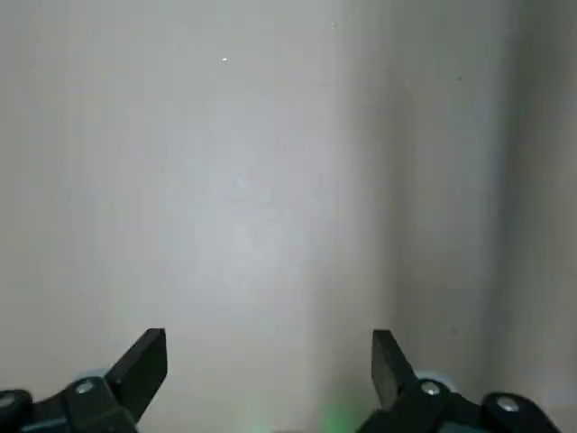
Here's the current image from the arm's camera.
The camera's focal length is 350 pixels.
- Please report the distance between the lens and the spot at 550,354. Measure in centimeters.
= 59.1
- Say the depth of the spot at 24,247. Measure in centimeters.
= 60.2
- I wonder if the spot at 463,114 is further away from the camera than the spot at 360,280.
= No
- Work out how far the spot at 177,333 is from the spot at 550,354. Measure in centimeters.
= 64.9
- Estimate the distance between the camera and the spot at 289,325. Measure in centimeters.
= 61.0
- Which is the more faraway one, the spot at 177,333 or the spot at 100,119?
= spot at 177,333
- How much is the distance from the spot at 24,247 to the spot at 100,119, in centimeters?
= 27.3
